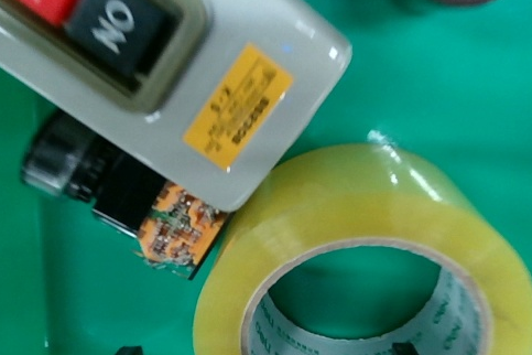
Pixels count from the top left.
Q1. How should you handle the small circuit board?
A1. Gently, by its edges, without bending the components.

Q2. Lateral offset, tool tip to the tape seen at column 370, row 287? (in millimetres)
A2. right: 42 mm

Q3. Depth reading at the grey switch box seen at column 139, row 44? (in millimetres)
A3. approx. 98 mm

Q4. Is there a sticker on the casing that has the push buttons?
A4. Yes, there's an orange-yellow sticker with dark print on it.

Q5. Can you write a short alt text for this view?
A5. A grey switch box, a small circuit board and a roll of clear yellowish tape lie on a green surface.

